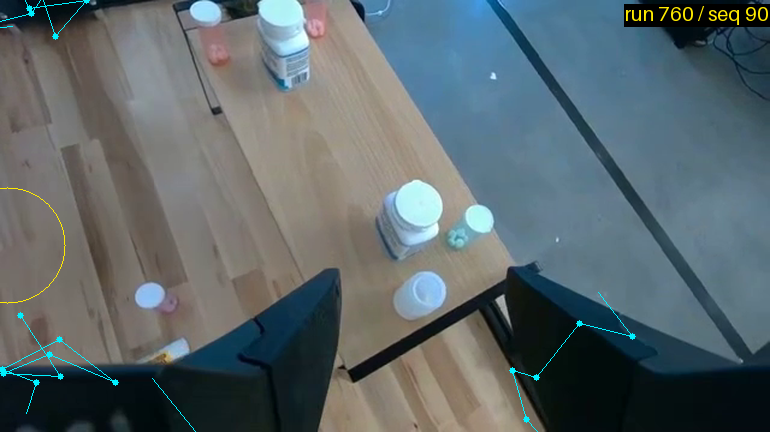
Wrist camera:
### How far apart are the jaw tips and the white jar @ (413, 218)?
approximately 196 mm

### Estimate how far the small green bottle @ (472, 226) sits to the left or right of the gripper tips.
58 mm right

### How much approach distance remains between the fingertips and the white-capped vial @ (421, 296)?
approximately 170 mm

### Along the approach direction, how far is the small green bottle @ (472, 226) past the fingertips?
approximately 221 mm

